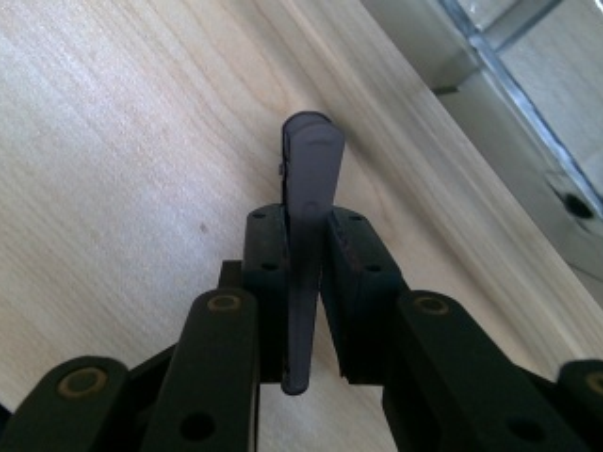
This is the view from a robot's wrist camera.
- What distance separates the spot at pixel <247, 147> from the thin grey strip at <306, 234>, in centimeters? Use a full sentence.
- The spot at pixel <247, 147> and the thin grey strip at <306, 234> are 3.5 centimeters apart.
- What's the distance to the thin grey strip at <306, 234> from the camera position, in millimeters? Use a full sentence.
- Measured from the camera, the thin grey strip at <306, 234> is 96 millimeters away.
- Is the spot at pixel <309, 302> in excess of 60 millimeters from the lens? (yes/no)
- Yes
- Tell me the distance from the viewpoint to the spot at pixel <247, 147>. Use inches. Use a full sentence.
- The spot at pixel <247, 147> appears at a camera distance of 4.5 inches.
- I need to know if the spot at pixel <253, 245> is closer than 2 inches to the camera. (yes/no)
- No
